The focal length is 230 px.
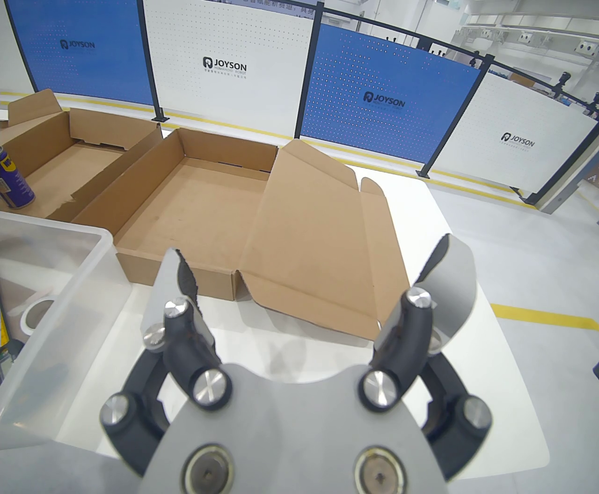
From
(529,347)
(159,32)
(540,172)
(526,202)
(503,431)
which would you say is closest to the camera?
(503,431)

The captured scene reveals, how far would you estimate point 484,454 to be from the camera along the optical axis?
0.726 feet

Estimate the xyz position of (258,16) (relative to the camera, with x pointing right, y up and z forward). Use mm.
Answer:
(-320, 1771, 1680)

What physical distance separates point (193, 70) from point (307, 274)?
254.1 cm

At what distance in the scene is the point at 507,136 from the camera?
205.6cm

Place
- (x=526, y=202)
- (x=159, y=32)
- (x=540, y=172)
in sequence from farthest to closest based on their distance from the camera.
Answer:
(x=526, y=202) → (x=540, y=172) → (x=159, y=32)

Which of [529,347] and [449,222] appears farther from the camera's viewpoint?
[449,222]

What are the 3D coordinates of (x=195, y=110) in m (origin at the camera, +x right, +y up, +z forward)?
(-1.066, 1.327, 2.266)

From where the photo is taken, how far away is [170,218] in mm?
369

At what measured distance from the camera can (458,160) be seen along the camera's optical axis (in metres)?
2.31

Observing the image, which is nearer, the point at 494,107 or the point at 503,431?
the point at 503,431

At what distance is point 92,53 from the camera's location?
1.92 metres

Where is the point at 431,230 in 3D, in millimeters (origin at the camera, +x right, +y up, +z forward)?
(286, 17, 477)

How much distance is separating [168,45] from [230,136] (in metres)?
2.29

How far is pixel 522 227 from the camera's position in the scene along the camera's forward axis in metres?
2.03

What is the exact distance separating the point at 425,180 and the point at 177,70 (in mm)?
2664

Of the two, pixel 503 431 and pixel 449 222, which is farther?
pixel 449 222

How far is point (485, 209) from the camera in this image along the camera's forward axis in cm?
212.1

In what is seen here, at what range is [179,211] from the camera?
383 millimetres

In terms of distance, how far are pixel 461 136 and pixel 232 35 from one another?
7.533ft

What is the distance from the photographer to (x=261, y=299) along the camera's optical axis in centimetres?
22.2

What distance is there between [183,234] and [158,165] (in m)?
0.16

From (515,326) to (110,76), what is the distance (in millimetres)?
3932
